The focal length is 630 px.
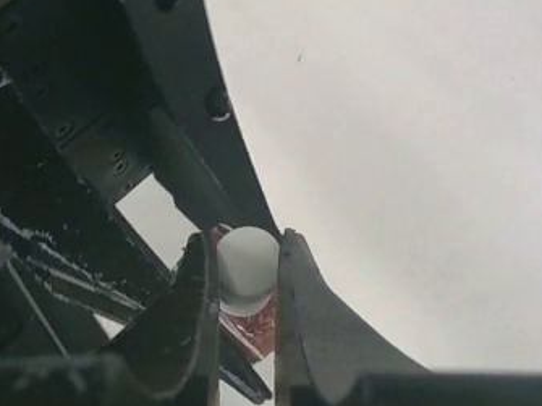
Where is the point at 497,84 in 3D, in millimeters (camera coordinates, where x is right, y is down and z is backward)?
(189, -99, -525)

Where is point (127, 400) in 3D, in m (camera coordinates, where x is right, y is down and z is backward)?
(-0.009, 0.012, -0.040)

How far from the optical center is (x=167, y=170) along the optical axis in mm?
192

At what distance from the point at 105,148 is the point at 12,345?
1.209 feet

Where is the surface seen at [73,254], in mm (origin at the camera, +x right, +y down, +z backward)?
(-47, 12, -150)

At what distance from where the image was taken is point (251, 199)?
0.174 m

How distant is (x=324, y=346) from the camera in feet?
0.274

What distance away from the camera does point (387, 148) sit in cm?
51.8

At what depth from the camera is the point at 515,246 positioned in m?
0.479

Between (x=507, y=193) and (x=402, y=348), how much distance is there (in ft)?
0.481

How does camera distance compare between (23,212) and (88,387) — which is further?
(23,212)

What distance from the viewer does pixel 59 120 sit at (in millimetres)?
157

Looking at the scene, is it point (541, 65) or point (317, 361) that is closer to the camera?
point (317, 361)

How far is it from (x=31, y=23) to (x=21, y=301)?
41.0 centimetres

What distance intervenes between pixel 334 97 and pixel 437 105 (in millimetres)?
86

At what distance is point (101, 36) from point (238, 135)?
4.4 centimetres

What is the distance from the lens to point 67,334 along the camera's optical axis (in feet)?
1.621

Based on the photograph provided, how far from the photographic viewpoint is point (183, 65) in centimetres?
15.1

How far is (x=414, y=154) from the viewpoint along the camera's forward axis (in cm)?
51.3

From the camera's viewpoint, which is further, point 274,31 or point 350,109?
point 274,31

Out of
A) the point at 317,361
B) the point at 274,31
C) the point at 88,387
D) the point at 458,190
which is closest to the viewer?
the point at 88,387

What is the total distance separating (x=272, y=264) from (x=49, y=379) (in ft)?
0.330

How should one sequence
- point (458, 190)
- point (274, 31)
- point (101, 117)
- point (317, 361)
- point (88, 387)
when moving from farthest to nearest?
point (274, 31), point (458, 190), point (101, 117), point (317, 361), point (88, 387)
